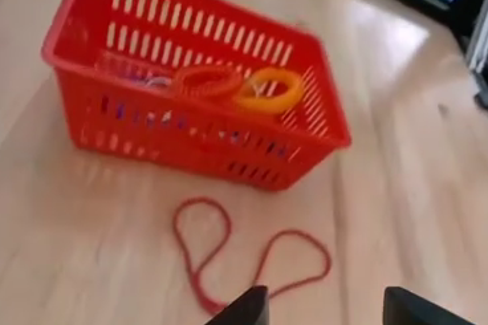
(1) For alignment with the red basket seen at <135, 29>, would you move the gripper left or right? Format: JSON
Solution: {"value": "left"}
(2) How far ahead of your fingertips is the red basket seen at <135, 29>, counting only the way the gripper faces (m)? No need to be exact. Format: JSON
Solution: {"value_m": 0.20}
